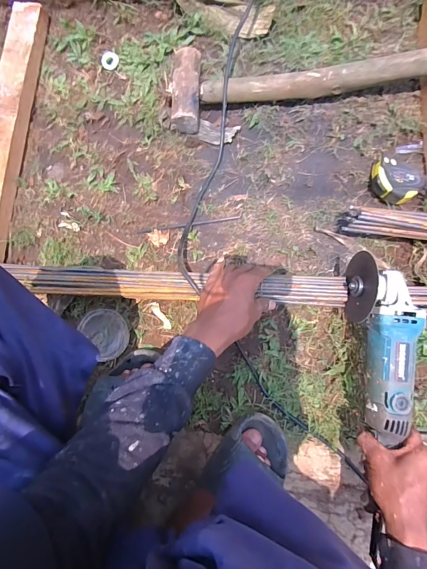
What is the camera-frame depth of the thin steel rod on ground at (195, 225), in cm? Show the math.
Edge pixels: (137, 232), (239, 218)
Physical size parallel to the image plane ≈ 18.5 cm
Apparent size = √((239 - 137)² + (232 - 218)²) = 103 px
Focal length ≈ 310 px
Depth = focal length · physical size / apparent size = 310 · 18.5 / 103 = 55.7 cm
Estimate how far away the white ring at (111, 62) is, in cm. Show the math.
Edge pixels: (109, 51), (109, 71)
Physical size parallel to the image plane ≈ 3.8 cm
Apparent size = 71 - 51 = 20 px
Depth = focal length · physical size / apparent size = 310 · 3.8 / 20 = 58.9 cm
